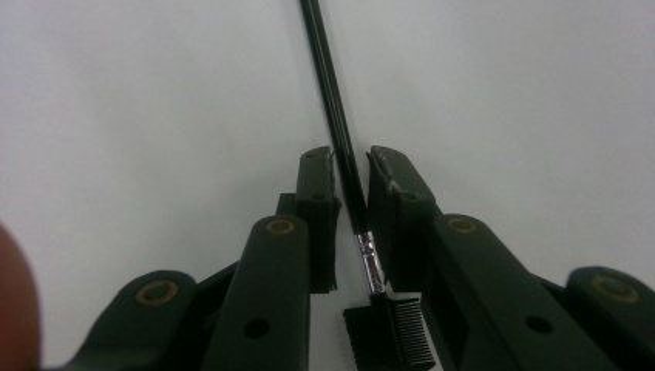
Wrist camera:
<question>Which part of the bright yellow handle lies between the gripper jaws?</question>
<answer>The handle is black, not yellow.</answer>
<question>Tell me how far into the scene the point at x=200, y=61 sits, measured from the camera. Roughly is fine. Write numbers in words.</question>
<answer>Eleven centimetres.</answer>
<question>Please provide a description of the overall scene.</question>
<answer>Two dark gripper jaws extend into view on either side of a slender black tool with a shiny metal collar. The end of the tool nearest the camera has bristles and comb-like teeth. The background is plain and pale, and a blurry reddish-brown shape appears at the left edge.</answer>
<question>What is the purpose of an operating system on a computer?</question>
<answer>An operating system manages the computer's hardware and allows other programs to run.</answer>
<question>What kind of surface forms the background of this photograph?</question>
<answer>A plain, pale surface</answer>
